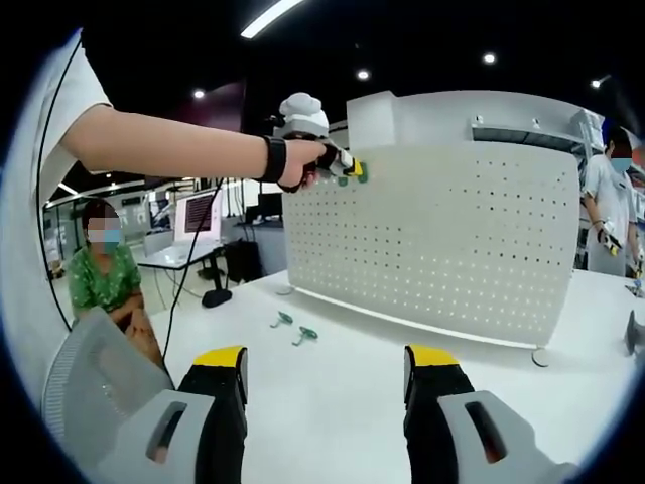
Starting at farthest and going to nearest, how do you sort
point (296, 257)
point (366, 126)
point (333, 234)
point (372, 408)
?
point (366, 126) → point (296, 257) → point (333, 234) → point (372, 408)

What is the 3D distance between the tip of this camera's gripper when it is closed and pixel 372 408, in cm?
19.0

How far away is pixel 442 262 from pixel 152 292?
3.37m

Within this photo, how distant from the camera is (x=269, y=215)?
9.578 ft

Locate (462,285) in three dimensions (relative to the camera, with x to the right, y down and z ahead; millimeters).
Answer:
(252, 66, 333)

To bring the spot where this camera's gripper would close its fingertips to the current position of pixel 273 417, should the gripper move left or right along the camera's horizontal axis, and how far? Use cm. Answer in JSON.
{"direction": "left", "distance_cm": 8.0}

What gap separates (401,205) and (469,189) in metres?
0.14

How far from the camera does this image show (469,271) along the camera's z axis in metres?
0.32

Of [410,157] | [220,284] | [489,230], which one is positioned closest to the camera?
[489,230]

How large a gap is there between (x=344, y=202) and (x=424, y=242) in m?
0.20

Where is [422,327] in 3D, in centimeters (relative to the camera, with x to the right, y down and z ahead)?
(20.5, 16.3, 39.7)

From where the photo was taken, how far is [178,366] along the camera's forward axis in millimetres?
279

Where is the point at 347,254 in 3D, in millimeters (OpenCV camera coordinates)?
(49, 10, 491)

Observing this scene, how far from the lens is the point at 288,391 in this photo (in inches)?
10.28

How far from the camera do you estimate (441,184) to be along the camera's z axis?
0.32 m

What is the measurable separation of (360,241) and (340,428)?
1.186 ft

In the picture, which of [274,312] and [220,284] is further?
[220,284]

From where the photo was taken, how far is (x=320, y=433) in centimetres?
18.9

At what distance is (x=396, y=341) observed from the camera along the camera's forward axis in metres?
0.37

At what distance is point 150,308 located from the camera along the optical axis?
185.8 centimetres

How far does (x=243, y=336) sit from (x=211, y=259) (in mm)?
647

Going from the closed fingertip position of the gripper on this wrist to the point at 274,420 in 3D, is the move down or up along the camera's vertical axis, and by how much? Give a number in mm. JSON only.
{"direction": "down", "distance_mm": 167}

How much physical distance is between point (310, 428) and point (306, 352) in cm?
16.4

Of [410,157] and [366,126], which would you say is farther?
[366,126]

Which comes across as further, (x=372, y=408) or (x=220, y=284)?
(x=220, y=284)

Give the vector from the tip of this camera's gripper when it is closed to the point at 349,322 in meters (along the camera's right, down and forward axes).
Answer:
(0.041, 0.105, 0.326)

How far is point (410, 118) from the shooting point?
2.31 meters
